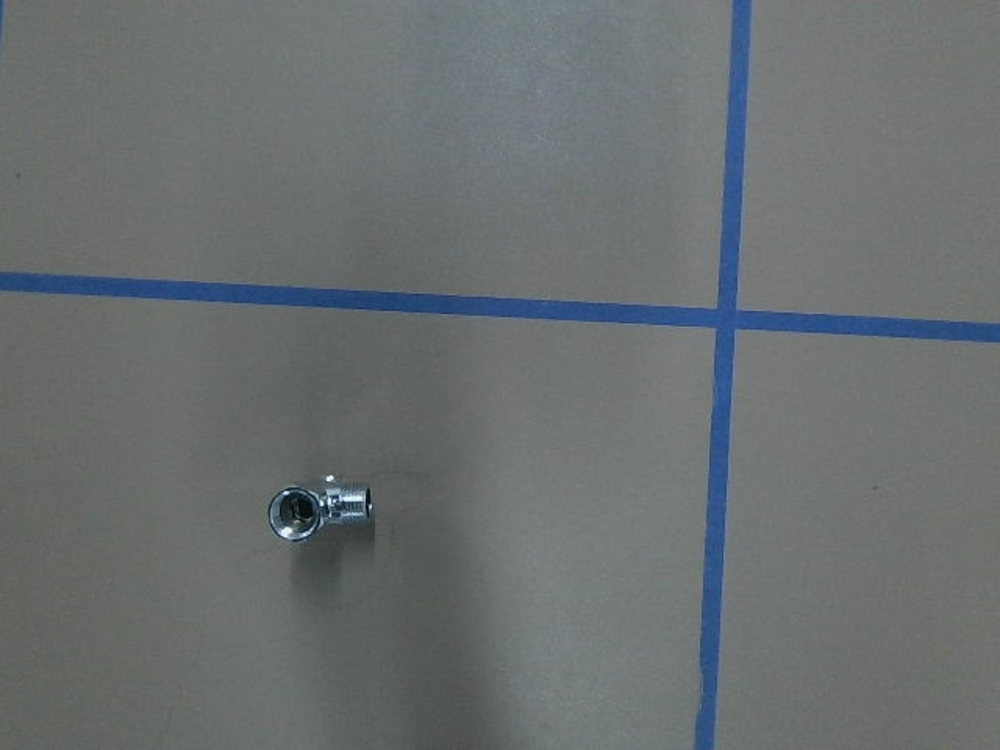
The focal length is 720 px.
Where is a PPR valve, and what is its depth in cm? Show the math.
Location: (300, 508)
Edges: (269, 520), (369, 494)
Size in pixels = sqrt((369 - 269)^2 + (520 - 494)^2) = 103 px
True size ≈ 4.7 cm
Depth = focal length * true size / size in pixels = 720 * 4.7 / 103 = 32.9 cm
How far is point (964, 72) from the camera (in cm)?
38.1
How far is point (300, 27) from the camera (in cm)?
38.6
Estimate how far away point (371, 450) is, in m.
0.38
